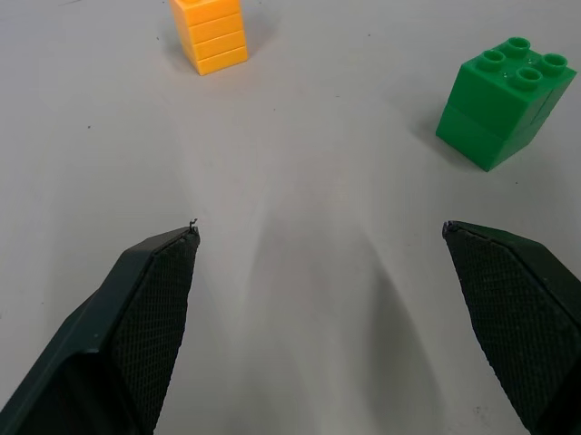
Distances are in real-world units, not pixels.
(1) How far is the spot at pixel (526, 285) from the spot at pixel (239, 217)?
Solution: 11.5 cm
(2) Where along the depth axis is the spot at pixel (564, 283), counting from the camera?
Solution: 6.4 cm
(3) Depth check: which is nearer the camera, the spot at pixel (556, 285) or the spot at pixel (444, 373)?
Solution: The spot at pixel (556, 285)
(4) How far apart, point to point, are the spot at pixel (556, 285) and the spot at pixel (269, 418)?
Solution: 8.8 cm
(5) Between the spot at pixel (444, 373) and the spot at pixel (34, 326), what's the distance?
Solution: 14.9 cm
